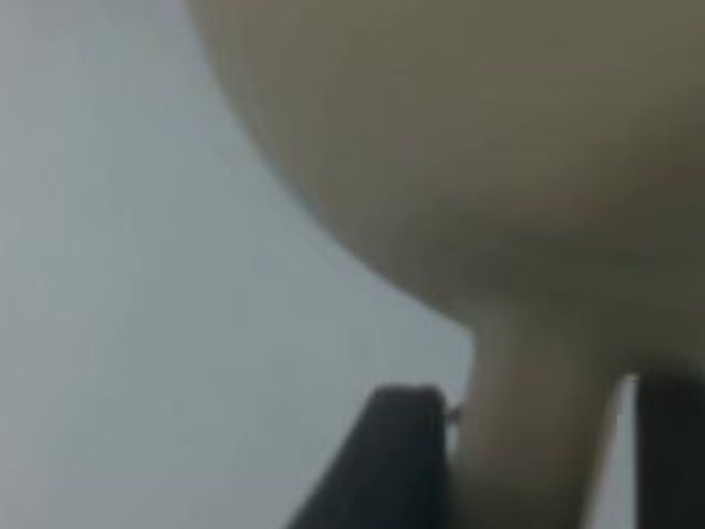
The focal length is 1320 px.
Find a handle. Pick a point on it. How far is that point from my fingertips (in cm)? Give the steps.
Where the fingertips would meet: pixel (525, 445), depth: about 12.0 cm
Handle: pixel (532, 437), depth: about 11.7 cm
Ahead = object depth - fingertip depth = 11.7 - 12.0 = -0.3 cm
Right of the fingertips: about 0.1 cm
Down from the fingertips: about -0.1 cm
Total distance = sqrt(ahead^2 + right^2 + down^2) = sqrt((-0.3)^2 + 0.1^2 + (-0.1)^2) = 0.3 cm
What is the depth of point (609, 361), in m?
0.122
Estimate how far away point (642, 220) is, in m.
0.120
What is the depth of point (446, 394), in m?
0.166
